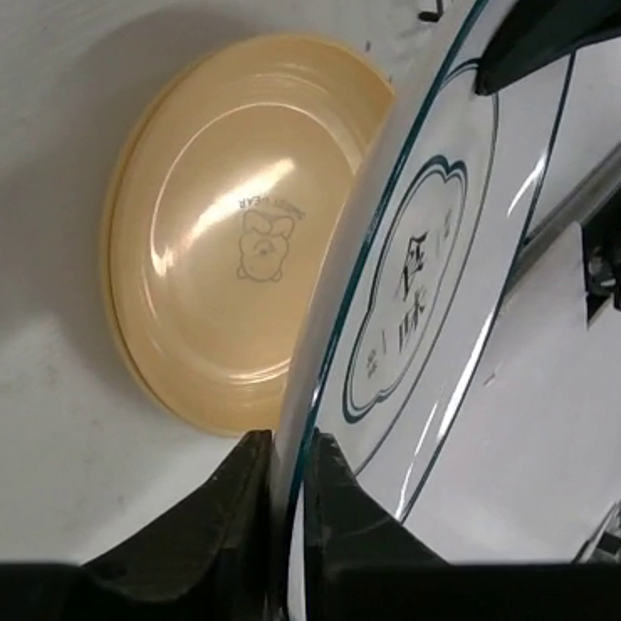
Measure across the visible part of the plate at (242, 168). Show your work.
True size ≈ 17.6 cm
Opposite edges: (162, 401), (293, 35)
Size in the image = √((293 − 162)² + (401 − 35)²) = 389 px
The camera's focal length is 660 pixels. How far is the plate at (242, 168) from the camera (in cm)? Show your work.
Depth = focal length × true size / size in the image = 660 × 17.6 / 389 = 29.9 cm
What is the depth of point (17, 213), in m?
0.265
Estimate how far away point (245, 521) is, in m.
0.093
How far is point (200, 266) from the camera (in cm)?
32.2
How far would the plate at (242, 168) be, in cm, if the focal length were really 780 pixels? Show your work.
Depth = focal length × true size / size in the image = 780 × 17.6 / 389 = 35.3 cm
